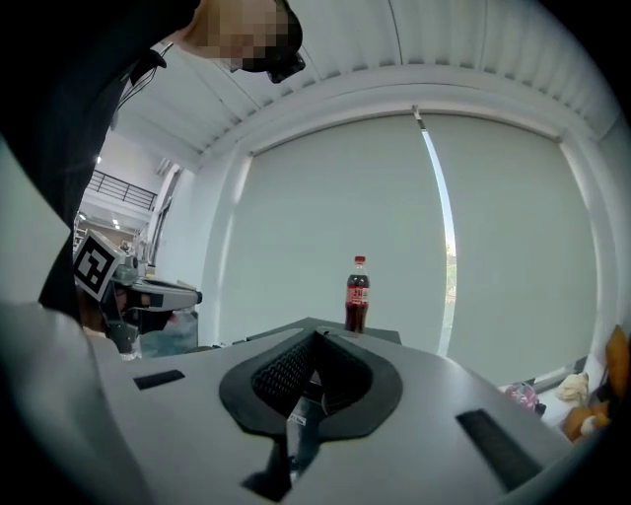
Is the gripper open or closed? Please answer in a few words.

It appears closed or nearly closed.

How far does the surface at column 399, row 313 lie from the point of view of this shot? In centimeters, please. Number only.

66.2

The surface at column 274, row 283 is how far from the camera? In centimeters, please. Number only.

99.5

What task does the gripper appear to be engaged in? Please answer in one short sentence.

The gripper appears to be approaching a bottle of dark soda, possibly to pick it up.

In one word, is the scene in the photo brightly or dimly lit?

Brightly

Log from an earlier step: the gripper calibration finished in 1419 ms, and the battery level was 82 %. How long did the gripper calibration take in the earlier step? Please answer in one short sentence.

The gripper calibration took 1419 ms.

